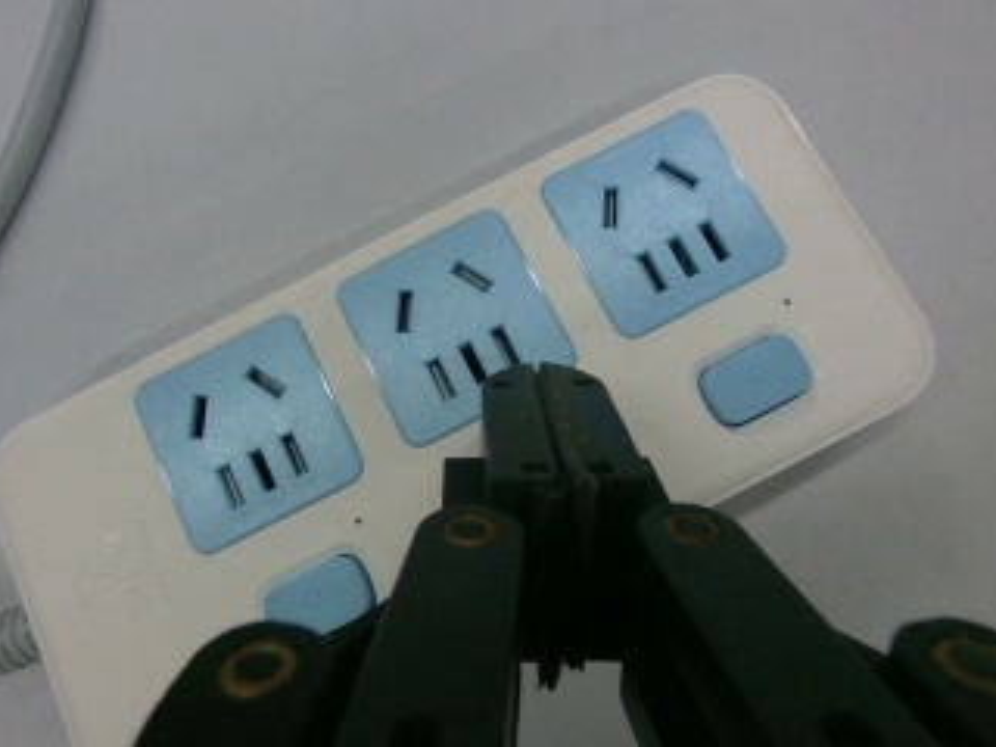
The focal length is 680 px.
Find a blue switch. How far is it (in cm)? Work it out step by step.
Location: (754, 378)
Edges: (706, 403), (801, 356)
Apparent size = sqrt((801 - 706)^2 + (403 - 356)^2) = 106 px
True size: about 1.8 cm
Distance from the camera = focal length * true size / apparent size = 680 * 1.8 / 106 = 11.5 cm
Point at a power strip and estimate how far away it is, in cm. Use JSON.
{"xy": [446, 406], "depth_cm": 12.0}
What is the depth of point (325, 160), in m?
0.162
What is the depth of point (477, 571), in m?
0.064
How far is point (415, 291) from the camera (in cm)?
12.4
